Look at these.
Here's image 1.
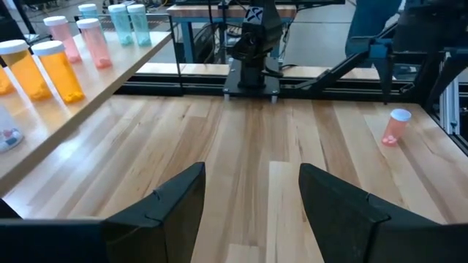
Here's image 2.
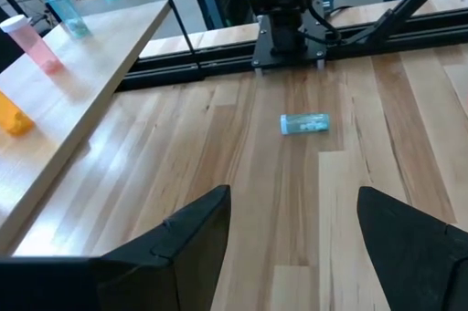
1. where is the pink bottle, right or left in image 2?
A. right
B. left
B
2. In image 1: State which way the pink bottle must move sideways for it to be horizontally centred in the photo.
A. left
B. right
B
